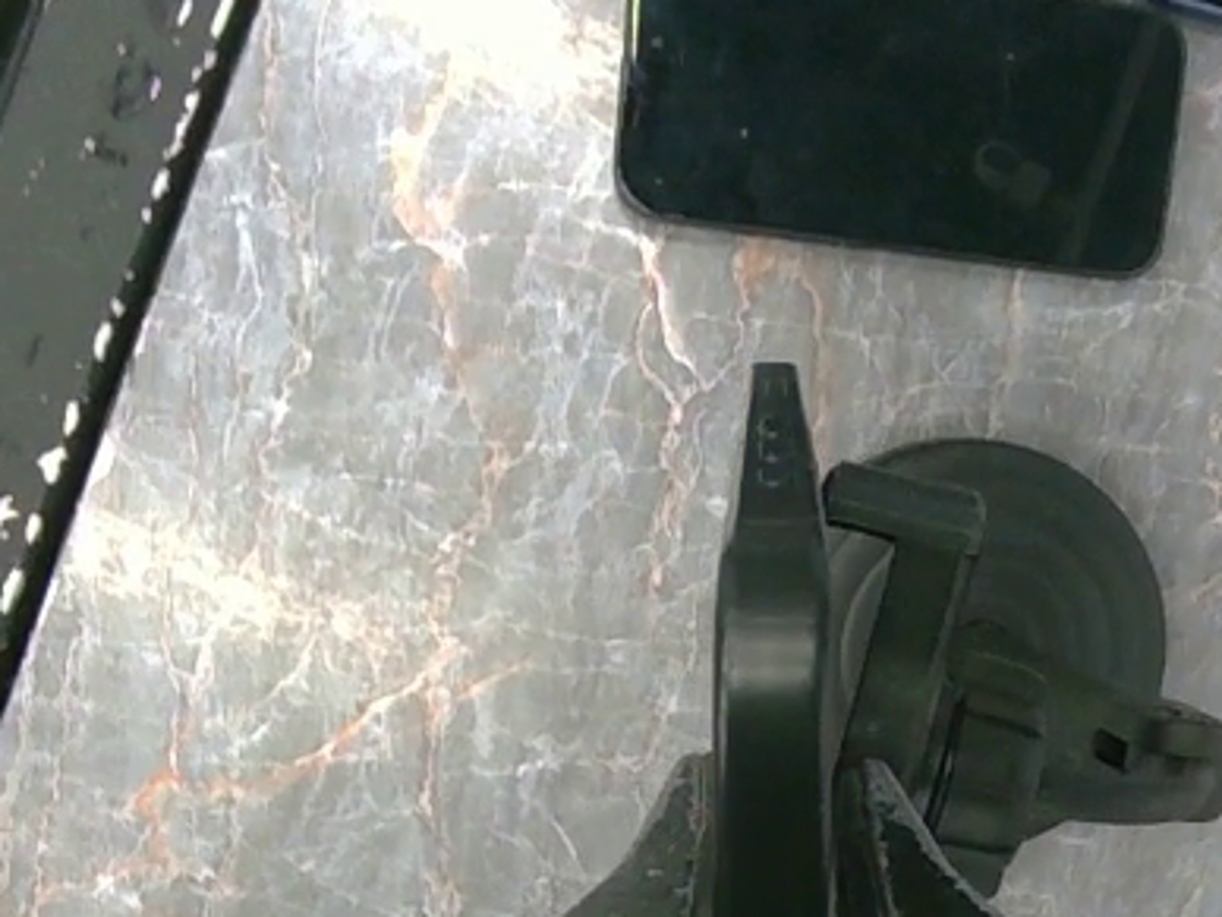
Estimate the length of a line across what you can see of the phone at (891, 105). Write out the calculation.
Physical size ≈ 14.4 cm
Edge pixels: (626, 67), (1171, 145)
Size in pixels = √((1171 − 626)² + (145 − 67)²) = 551 px
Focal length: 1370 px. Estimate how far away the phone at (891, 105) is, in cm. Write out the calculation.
Distance from the camera = focal length × physical size ÷ size in pixels = 1370 × 14.4 ÷ 551 = 35.8 cm
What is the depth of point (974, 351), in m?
0.368
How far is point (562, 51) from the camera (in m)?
0.344
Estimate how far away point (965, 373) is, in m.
0.369
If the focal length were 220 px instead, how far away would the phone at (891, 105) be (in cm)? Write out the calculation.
Distance from the camera = focal length × physical size ÷ size in pixels = 220 × 14.4 ÷ 551 = 5.7 cm
